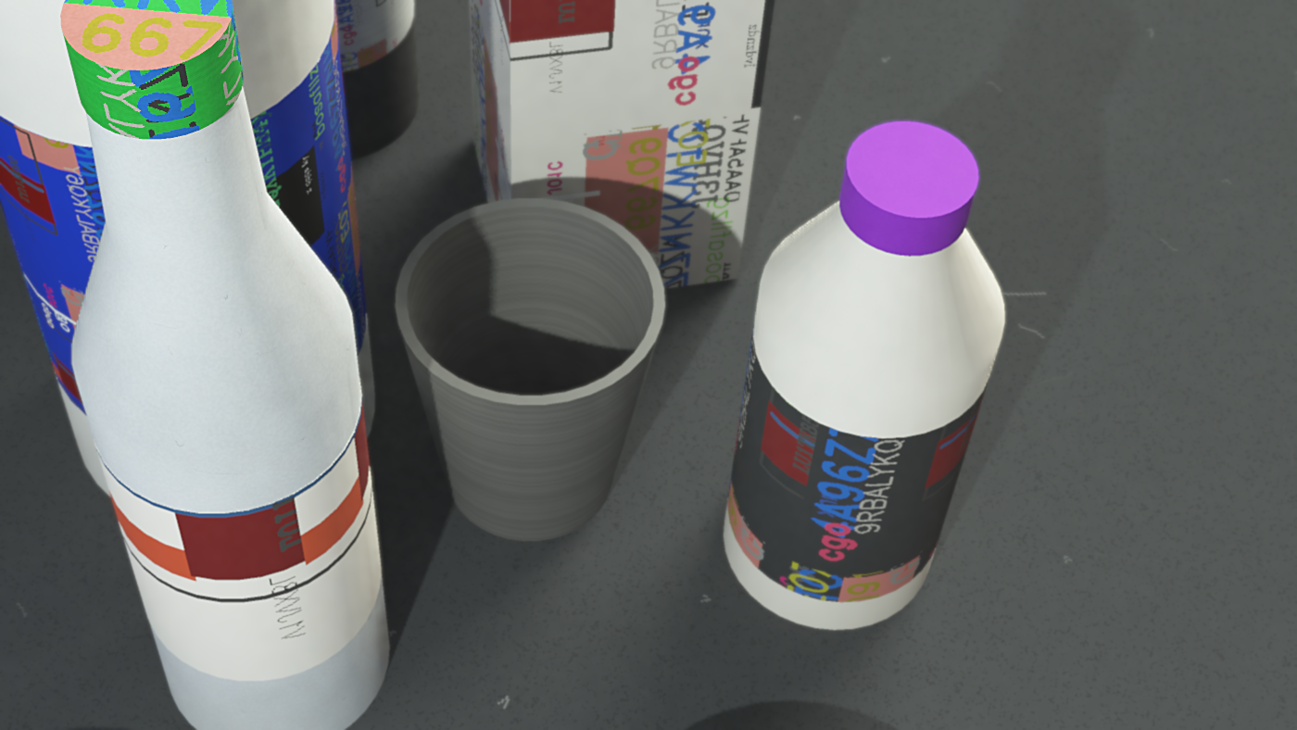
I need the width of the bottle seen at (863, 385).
0.059 meters

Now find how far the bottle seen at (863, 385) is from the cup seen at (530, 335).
0.135 meters

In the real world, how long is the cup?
0.095 meters

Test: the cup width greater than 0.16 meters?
nope

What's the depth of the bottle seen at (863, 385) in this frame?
0.451 meters

